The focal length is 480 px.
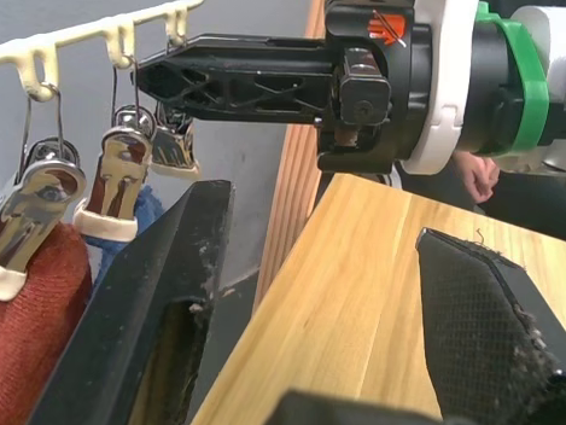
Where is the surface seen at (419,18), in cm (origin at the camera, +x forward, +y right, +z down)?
(14.7, 4.3, -6.1)

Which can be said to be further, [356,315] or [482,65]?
[356,315]

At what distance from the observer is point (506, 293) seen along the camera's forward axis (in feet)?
0.242

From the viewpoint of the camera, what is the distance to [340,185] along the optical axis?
0.557 m

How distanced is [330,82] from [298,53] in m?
0.014

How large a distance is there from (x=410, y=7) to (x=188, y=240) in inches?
4.33

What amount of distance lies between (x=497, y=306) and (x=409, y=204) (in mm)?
448

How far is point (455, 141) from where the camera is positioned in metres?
0.148

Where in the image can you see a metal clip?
[12,227]

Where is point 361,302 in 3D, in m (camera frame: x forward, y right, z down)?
(0.379, 0.062, 0.071)

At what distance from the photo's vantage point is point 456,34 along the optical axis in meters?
0.137

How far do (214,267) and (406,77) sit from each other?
0.097 metres

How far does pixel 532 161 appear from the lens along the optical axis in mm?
165

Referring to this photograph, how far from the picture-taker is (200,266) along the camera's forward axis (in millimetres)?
70

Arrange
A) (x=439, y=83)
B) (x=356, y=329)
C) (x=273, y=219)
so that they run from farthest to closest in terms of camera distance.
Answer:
1. (x=273, y=219)
2. (x=356, y=329)
3. (x=439, y=83)

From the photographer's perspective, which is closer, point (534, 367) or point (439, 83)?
point (534, 367)

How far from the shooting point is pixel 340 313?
1.207 ft

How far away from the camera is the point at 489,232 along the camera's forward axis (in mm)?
472
